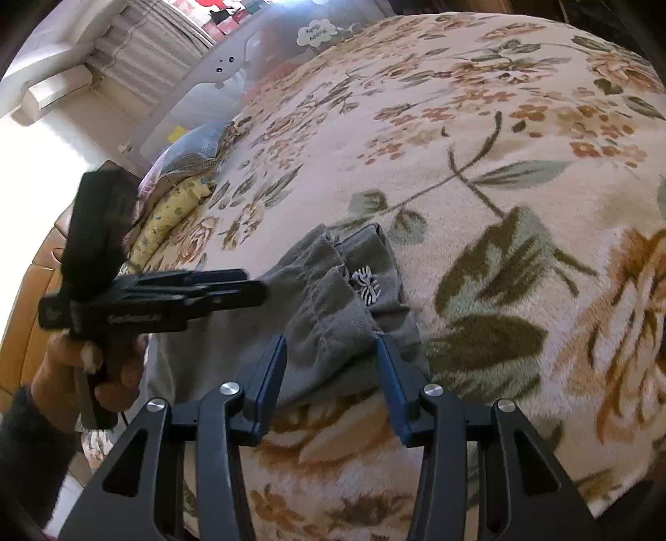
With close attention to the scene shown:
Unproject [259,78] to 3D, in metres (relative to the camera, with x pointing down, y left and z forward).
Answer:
(-1.200, 0.437, 1.179)

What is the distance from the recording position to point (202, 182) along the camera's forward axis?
1.810 feet

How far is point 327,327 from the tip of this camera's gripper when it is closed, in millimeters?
14

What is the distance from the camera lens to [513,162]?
0.141m

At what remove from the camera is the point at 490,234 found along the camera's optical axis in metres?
0.131

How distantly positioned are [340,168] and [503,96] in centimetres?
21.4

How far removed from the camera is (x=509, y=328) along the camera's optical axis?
0.332ft

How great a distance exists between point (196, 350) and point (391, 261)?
0.202 m

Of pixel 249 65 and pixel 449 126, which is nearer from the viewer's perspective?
pixel 449 126

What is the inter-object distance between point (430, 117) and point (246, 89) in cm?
153.0

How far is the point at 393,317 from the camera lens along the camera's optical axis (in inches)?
5.34

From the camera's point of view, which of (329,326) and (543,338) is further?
(329,326)

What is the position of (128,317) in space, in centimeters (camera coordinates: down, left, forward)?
(2.3, 10.6, 10.2)

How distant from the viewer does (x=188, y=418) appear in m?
0.063

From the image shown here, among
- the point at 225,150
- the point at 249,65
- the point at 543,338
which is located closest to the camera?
the point at 543,338

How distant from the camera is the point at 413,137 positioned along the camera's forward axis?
23.0 cm

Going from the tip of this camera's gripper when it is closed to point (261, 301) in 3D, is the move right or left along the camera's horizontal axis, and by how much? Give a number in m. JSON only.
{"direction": "left", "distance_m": 0.050}

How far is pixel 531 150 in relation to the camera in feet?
0.438

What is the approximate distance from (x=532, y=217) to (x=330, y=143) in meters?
0.292

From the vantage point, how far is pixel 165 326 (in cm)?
11.2

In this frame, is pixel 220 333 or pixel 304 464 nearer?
pixel 304 464

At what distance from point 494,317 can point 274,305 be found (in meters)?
0.148

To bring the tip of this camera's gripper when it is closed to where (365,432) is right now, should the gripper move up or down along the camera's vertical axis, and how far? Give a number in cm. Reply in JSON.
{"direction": "down", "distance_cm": 4.8}

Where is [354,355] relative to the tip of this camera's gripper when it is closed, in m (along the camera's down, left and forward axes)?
(0.006, -0.011, -0.002)

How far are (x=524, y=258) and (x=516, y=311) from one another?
0.031 metres

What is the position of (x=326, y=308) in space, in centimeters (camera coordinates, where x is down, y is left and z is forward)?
(2.0, 0.2, 14.9)

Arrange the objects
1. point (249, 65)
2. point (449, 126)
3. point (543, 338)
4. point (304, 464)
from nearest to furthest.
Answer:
point (543, 338) < point (304, 464) < point (449, 126) < point (249, 65)
